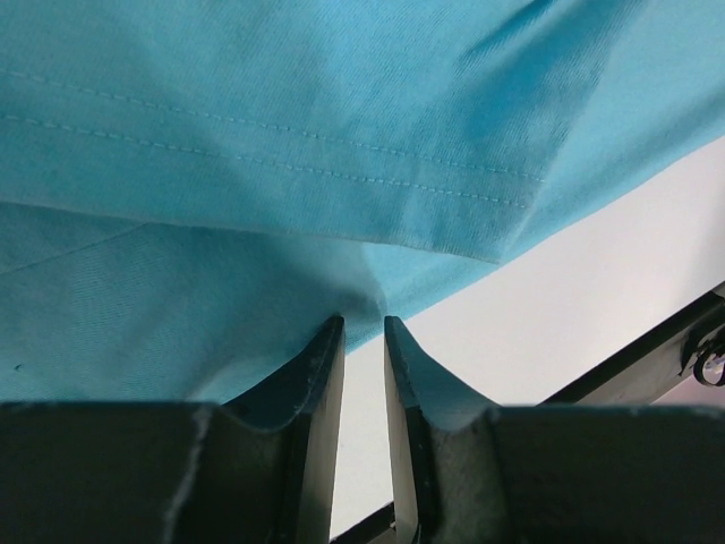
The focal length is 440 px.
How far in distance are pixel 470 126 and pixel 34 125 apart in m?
0.082

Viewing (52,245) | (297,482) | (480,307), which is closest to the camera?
(297,482)

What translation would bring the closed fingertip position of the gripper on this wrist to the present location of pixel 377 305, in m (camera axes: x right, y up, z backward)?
(0.006, 0.006, -0.002)

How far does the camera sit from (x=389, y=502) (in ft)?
0.903

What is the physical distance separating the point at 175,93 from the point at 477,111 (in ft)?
0.203

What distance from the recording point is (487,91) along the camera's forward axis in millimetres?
97

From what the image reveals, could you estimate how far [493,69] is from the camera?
3.76 inches

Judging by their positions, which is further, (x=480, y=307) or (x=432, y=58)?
(x=480, y=307)

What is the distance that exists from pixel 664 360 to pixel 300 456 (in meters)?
0.392

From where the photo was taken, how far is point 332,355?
0.390ft

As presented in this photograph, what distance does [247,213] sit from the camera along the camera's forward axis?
0.089 meters

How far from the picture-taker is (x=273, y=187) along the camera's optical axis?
90mm

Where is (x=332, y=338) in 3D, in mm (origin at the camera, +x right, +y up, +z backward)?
(-9, -19, -124)

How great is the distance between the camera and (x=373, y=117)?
9.4cm

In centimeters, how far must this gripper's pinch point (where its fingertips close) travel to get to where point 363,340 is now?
1.2

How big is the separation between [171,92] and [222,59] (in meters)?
0.010

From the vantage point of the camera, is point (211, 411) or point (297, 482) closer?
point (211, 411)

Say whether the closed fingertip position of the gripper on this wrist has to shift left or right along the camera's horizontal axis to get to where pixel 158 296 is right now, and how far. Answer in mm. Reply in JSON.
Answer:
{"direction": "left", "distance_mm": 48}

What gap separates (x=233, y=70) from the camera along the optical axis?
0.254 feet

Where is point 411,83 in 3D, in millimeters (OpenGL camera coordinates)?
(10, 40, -94)

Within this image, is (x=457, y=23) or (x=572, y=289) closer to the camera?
(x=457, y=23)

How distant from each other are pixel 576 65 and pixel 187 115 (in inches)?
3.04

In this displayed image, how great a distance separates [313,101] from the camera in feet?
0.285

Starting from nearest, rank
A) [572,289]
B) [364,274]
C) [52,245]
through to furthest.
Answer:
[52,245] < [364,274] < [572,289]

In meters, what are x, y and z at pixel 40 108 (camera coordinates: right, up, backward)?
(-0.051, 0.025, -0.068)

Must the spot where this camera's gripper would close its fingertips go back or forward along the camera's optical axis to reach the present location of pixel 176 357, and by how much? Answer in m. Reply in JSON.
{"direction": "back", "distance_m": 0.032}

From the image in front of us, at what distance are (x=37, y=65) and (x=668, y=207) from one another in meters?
0.248
